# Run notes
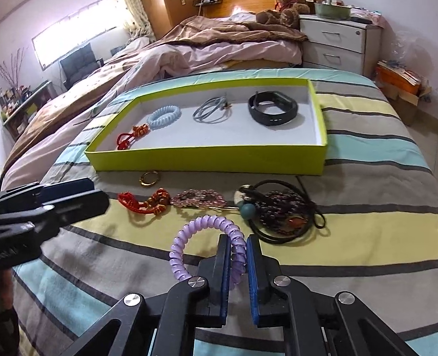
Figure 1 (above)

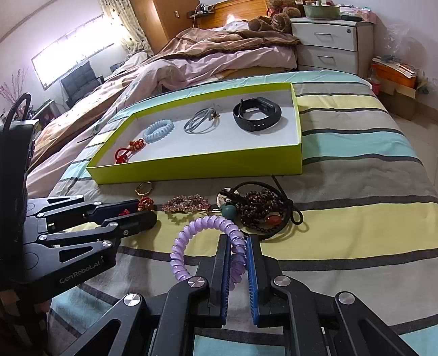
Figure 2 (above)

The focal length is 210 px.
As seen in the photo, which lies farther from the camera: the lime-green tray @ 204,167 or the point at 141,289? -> The lime-green tray @ 204,167
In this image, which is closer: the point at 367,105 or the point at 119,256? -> The point at 119,256
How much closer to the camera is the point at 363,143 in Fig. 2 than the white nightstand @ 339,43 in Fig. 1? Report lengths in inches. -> 24.0 inches
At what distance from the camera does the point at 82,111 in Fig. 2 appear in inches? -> 43.8 inches
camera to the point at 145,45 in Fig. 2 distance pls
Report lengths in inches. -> 89.8 inches
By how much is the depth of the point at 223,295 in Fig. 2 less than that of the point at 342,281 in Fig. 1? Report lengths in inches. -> 1.5 inches
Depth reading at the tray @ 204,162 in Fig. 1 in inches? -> 7.5 inches
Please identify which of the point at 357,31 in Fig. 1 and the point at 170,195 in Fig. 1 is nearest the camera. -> The point at 170,195 in Fig. 1
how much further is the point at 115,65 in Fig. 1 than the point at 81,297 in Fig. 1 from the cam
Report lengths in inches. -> 47.4 inches
